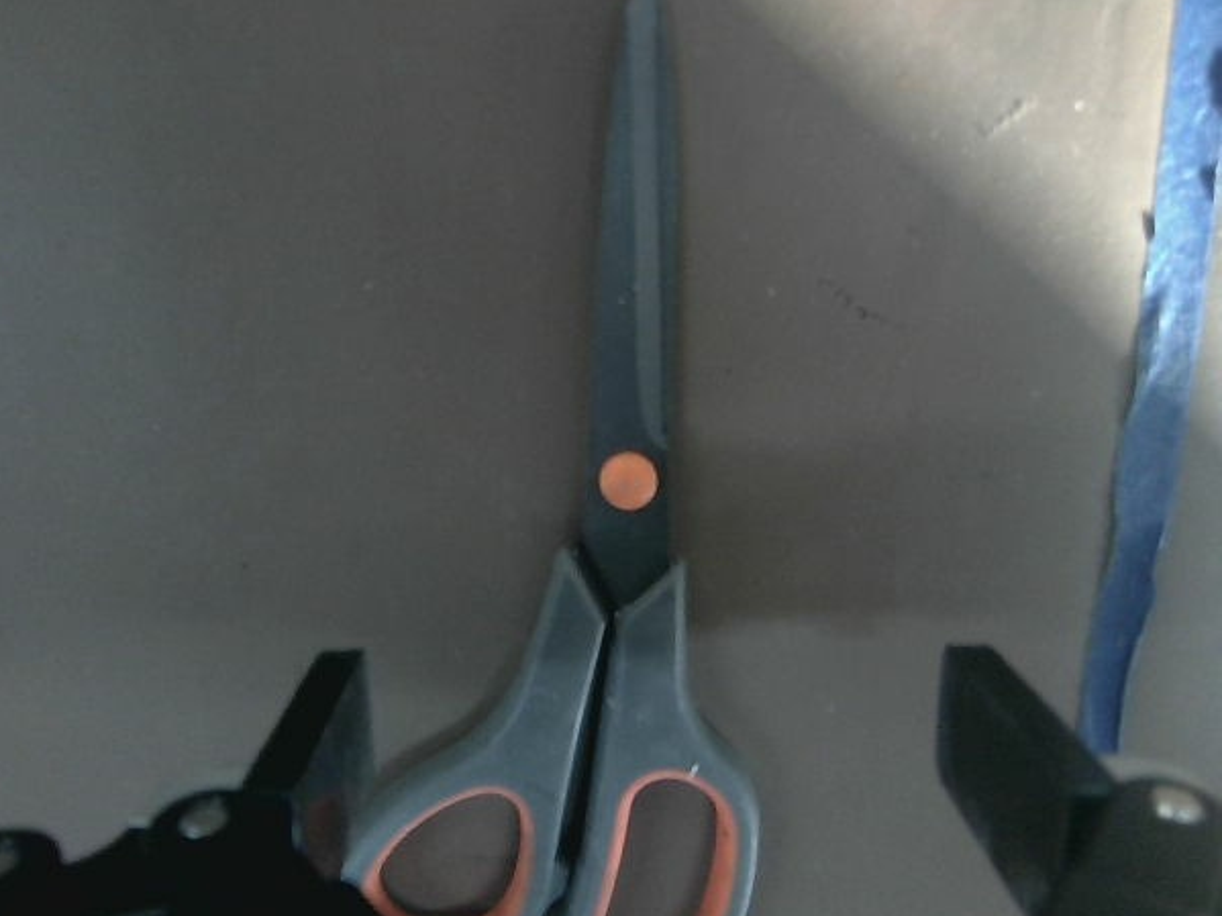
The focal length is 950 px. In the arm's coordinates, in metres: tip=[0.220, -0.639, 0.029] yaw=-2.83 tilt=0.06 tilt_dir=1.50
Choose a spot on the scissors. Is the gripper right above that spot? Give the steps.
Scissors: pixel (594, 725)
Going straight down, the gripper lands at: (653, 643)
Offset right in the picture: about -0.010 m
Offset up in the picture: about -0.018 m
Picture right, in the arm's axes = (cos(yaw), sin(yaw)) = (cos(-2.83), sin(-2.83)) = (-0.952, -0.307)
Picture up, in the arm's axes = (-sin(yaw), cos(yaw)) = (0.307, -0.952)
Move = offset right * picture right + offset up * picture up = -0.010 * (-0.952, -0.307) + (-0.018) * (0.307, -0.952) = (0.004, 0.020) m
New position = tip + move = (0.220, -0.639) + (0.004, 0.020) = (0.224, -0.619) m
Distance to move = sqrt(0.004^2 + 0.020^2) = 0.02040 m
Lined up (within 0.02 m)? 0.02040 >= 0.02, so no
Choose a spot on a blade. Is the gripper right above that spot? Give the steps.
Blade: pixel (625, 541)
Going straight down, the gripper lands at: (653, 643)
Offset right in the picture: about -0.005 m
Offset up in the picture: about 0.017 m
Picture right, in the arm's axes = (cos(yaw), sin(yaw)) = (cos(-2.83), sin(-2.83)) = (-0.952, -0.307)
Picture up, in the arm's axes = (-sin(yaw), cos(yaw)) = (0.307, -0.952)
Move = offset right * picture right + offset up * picture up = -0.005 * (-0.952, -0.307) + 0.017 * (0.307, -0.952) = (0.010, -0.015) m
New position = tip + move = (0.220, -0.639) + (0.010, -0.015) = (0.230, -0.654) m
Distance to move = sqrt(0.010^2 + (-0.015)^2) = 0.018 m
Lined up (within 0.02 m)? 0.018 < 0.02, so yes
